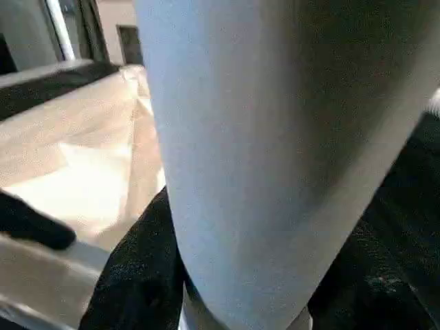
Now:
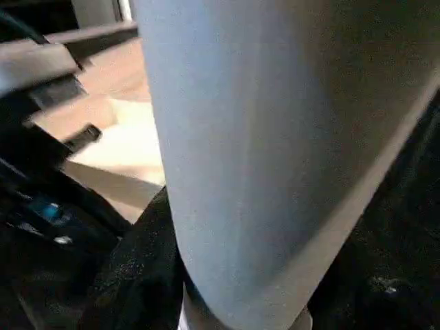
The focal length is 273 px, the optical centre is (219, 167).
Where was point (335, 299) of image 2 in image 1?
on the gripper
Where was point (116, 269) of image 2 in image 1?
on the gripper
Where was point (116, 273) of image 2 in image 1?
on the gripper
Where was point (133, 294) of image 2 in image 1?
on the gripper
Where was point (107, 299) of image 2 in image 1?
on the gripper
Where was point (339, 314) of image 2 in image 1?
on the gripper
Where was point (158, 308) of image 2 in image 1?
on the gripper
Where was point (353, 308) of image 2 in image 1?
on the gripper
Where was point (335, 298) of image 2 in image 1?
on the gripper
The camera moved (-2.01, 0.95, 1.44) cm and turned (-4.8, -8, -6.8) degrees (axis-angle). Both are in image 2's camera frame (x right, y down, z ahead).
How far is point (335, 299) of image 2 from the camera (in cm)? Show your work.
In image 1: it moves with the camera, so can't triangulate
Estimated depth ≈ 7.4 cm
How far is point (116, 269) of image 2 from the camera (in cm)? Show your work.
In image 1: it moves with the camera, so can't triangulate
Estimated depth ≈ 6.6 cm
